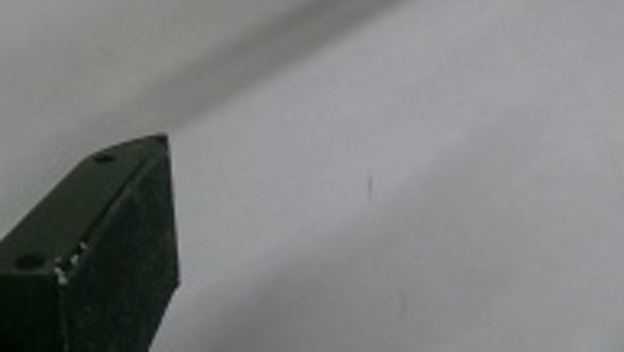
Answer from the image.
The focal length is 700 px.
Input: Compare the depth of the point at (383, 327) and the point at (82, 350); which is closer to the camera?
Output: point at (82, 350)
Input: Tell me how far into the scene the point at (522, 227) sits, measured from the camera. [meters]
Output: 0.139
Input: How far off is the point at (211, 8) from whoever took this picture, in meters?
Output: 0.159
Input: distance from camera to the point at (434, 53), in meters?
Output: 0.155
